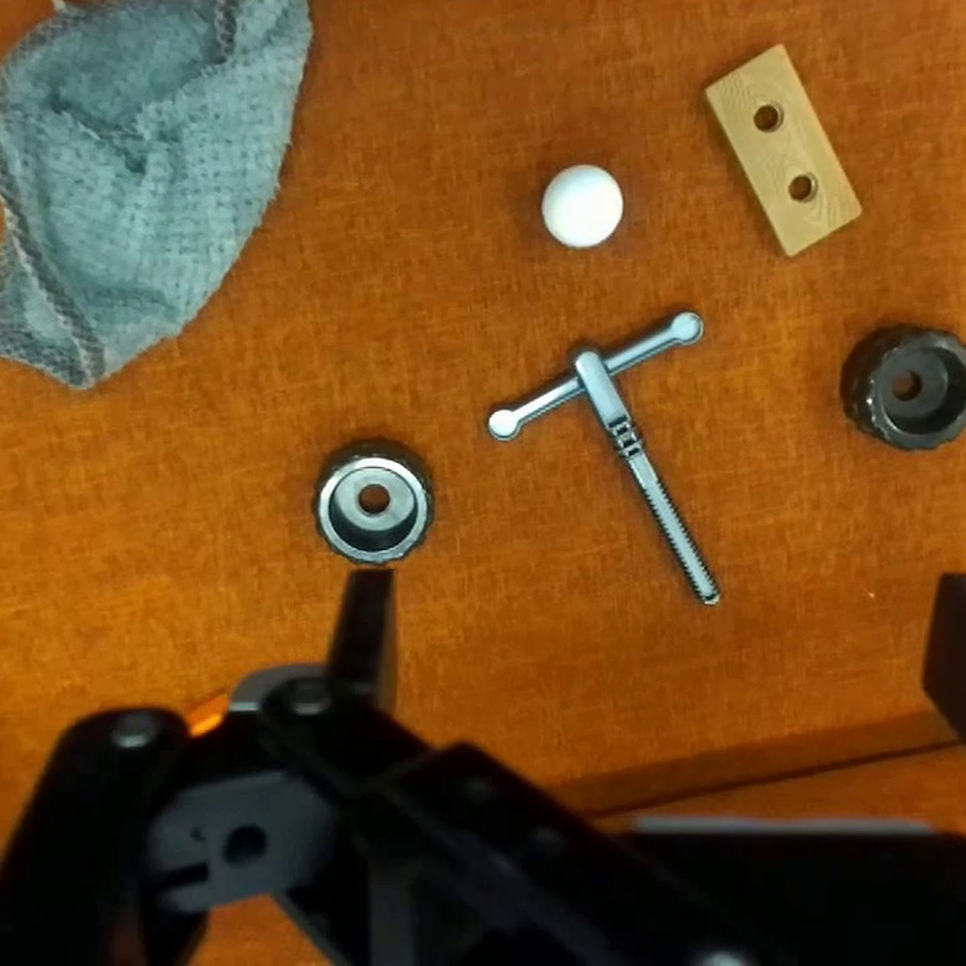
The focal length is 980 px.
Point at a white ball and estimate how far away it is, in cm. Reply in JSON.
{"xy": [582, 196], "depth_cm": 44.0}
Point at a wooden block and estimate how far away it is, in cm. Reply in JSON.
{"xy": [761, 105], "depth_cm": 45.1}
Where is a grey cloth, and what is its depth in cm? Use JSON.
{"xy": [146, 85], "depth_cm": 43.6}
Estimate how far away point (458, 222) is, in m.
0.465
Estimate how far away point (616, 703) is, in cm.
53.8
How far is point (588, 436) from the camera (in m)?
0.495
